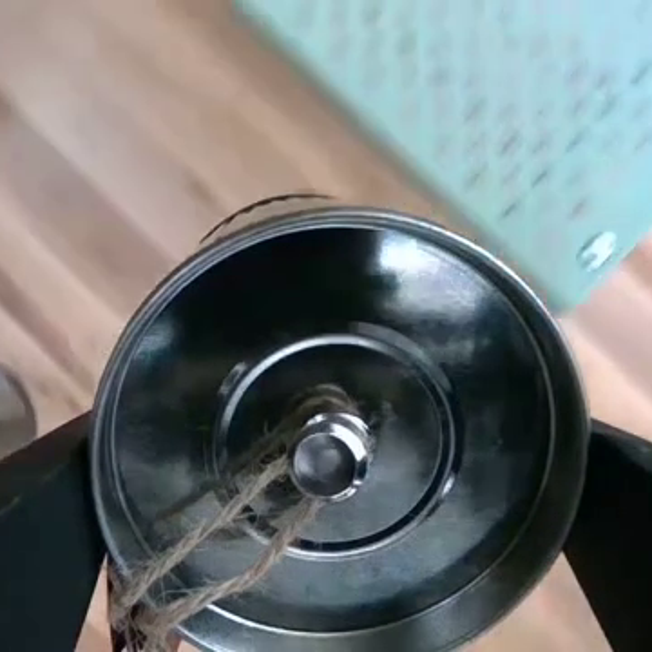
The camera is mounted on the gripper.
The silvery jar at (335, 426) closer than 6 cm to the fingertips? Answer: yes
